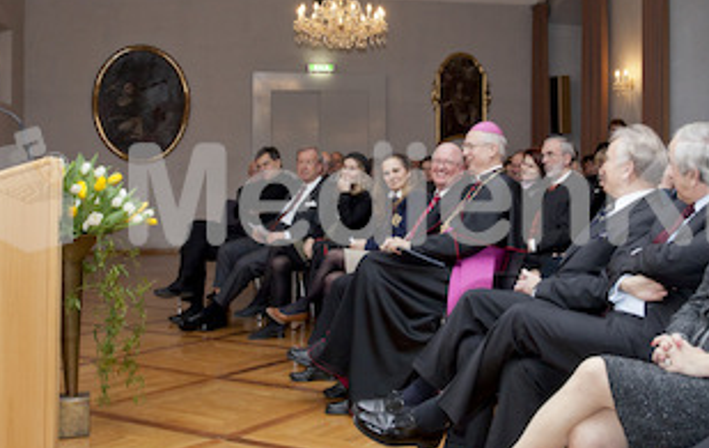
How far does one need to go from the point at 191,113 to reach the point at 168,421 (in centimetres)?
937

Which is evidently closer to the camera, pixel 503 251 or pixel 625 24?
pixel 503 251

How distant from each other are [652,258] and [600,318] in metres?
0.30

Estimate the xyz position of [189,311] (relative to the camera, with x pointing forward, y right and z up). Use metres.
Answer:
(7.62, -1.26, -0.67)

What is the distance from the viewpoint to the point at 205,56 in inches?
536

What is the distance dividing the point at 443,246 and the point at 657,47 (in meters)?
6.41

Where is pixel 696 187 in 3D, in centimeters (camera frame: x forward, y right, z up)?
(314, 115, 12)

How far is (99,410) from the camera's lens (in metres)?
4.89

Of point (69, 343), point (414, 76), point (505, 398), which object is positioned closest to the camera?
point (505, 398)

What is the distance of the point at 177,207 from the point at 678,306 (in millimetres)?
10740

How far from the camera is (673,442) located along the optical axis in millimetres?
2420

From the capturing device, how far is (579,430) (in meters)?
2.51

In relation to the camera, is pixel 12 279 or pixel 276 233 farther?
pixel 276 233

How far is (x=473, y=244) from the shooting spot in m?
4.66

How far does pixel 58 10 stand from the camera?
13.3m

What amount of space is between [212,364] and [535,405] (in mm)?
3460

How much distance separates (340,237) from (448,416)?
3.66 metres

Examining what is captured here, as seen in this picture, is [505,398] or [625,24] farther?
[625,24]

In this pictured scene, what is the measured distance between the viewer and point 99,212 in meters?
4.45

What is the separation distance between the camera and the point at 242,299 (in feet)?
30.4

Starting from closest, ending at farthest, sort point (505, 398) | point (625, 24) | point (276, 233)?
point (505, 398), point (276, 233), point (625, 24)

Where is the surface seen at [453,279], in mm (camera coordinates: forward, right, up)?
(4714, 487, -270)

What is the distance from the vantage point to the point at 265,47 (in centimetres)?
1376
